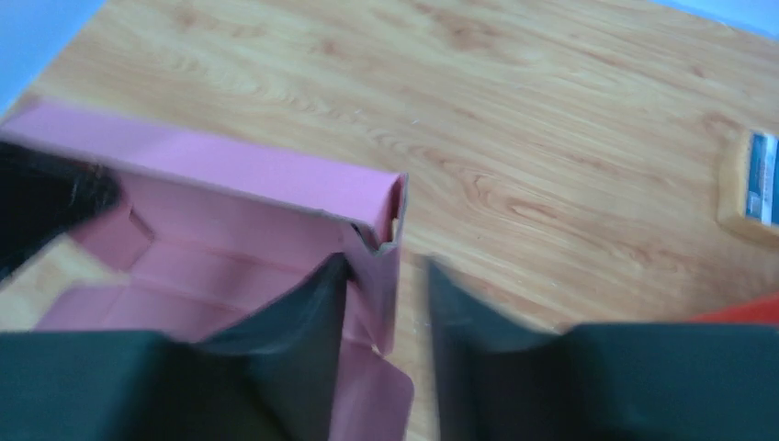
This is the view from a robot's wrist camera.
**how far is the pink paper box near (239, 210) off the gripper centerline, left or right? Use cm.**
left by 4.9

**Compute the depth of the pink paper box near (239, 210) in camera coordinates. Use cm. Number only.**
14.9

